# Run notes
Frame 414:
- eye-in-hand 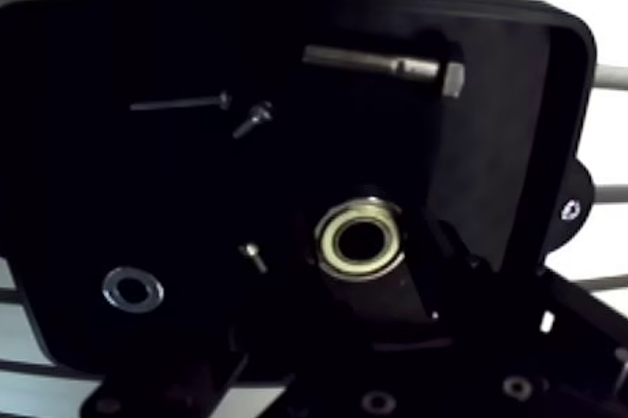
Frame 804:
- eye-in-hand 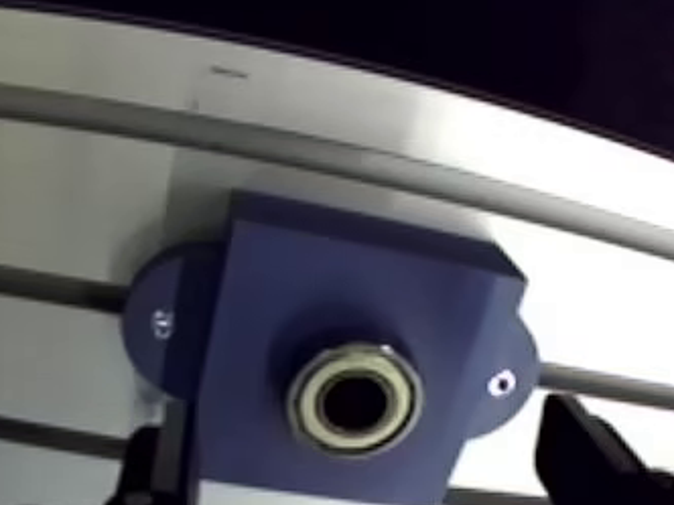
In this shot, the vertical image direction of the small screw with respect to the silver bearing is up.
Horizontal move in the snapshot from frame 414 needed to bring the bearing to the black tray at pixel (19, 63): left.
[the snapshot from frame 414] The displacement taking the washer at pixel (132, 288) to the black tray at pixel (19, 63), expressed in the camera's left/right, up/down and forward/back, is 2.8 cm left, 8.0 cm up and 4.1 cm back.
